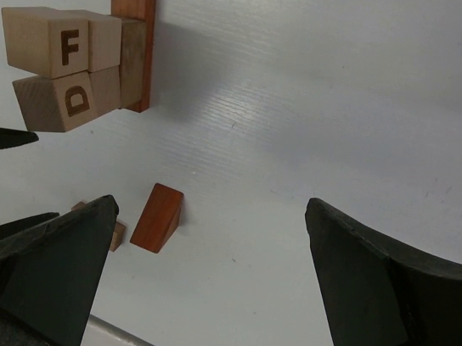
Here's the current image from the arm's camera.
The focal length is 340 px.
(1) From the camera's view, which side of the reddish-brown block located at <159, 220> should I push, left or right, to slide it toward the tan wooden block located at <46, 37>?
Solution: Right
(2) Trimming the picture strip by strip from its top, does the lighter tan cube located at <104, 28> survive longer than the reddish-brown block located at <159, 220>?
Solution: No
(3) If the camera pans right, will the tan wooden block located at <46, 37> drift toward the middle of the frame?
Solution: No
